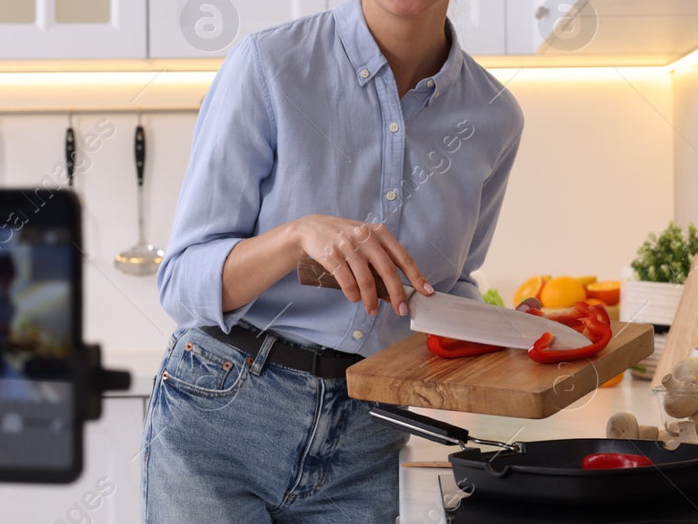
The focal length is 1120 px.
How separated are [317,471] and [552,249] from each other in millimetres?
1538

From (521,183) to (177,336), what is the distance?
1.50m

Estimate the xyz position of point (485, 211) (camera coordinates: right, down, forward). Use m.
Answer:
(0.17, -0.06, 1.37)

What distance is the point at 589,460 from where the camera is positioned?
99 cm

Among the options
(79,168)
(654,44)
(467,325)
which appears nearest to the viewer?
(467,325)

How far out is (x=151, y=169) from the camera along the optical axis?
2.57m

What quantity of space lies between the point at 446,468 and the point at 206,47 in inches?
51.0

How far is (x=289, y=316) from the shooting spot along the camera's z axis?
113cm

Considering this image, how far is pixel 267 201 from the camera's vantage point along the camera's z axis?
3.76ft

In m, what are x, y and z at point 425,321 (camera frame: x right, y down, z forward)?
(0.07, 0.05, 1.00)

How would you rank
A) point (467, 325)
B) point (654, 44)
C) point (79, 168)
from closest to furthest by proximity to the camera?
1. point (467, 325)
2. point (654, 44)
3. point (79, 168)

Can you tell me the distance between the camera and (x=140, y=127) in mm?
2524

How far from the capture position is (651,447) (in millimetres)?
1048

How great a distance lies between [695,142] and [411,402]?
1496mm

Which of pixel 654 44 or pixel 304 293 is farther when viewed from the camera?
pixel 654 44

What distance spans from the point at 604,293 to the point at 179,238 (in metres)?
1.16

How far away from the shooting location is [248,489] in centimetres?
113

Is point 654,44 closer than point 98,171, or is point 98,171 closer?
point 654,44

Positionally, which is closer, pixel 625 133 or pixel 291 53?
pixel 291 53

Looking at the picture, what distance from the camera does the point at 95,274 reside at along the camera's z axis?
2.52m

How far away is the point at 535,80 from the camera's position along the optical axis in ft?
8.30

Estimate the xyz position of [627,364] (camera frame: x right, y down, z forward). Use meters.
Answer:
(0.30, 0.11, 1.19)

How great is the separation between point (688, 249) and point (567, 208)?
0.61m
